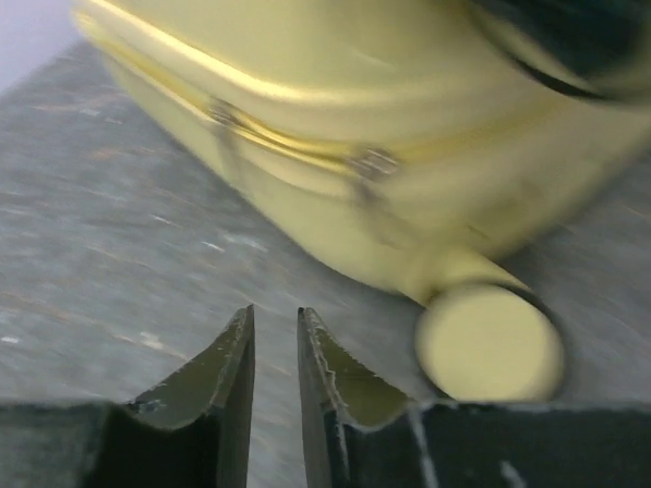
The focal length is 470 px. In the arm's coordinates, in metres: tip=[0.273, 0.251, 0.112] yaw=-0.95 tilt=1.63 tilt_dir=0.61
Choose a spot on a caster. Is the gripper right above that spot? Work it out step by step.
Caster: at (489, 342)
Spot straight below the gripper: (326, 440)
Offset right in the image ≈ 0.070 m
Offset up in the image ≈ 0.009 m
Image right, in the arm's axes = (cos(yaw), sin(yaw)) = (cos(-0.95), sin(-0.95)) = (0.582, -0.813)
Image up, in the arm's axes = (-sin(yaw), cos(yaw)) = (0.813, 0.582)
Move = offset right × image right + offset up × image up = 0.070 × (0.582, -0.813) + 0.009 × (0.813, 0.582) = (0.048, -0.052) m
Target = tip + move = (0.273, 0.251) + (0.048, -0.052) = (0.321, 0.199) m
Distance to move = √(0.048² + (-0.052)²) = 0.071 m
Lined up (within 0.02 m)? 0.071 ≥ 0.02, so no
